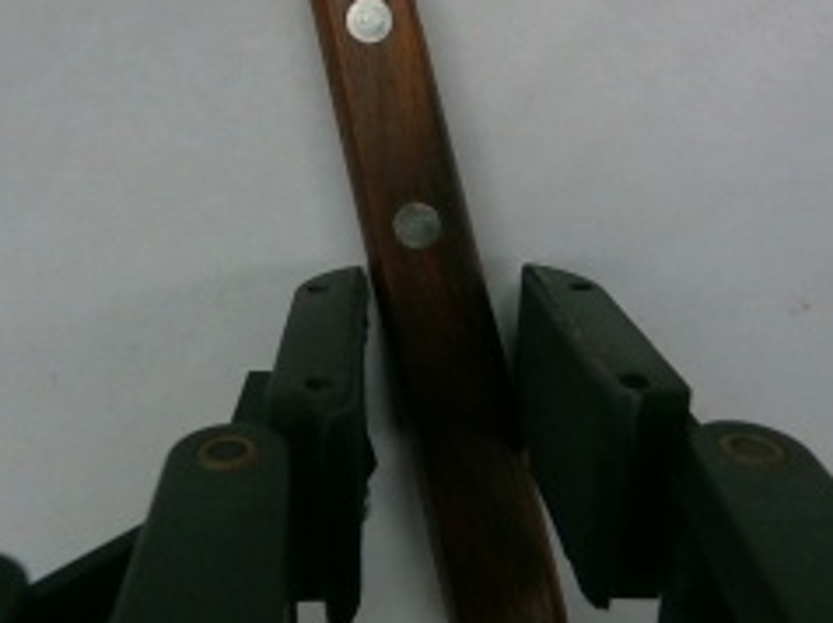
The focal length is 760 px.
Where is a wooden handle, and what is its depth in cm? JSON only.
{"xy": [491, 551], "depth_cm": 10.1}
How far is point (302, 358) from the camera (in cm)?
7.5
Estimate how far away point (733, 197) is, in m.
0.107
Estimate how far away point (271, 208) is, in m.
0.108
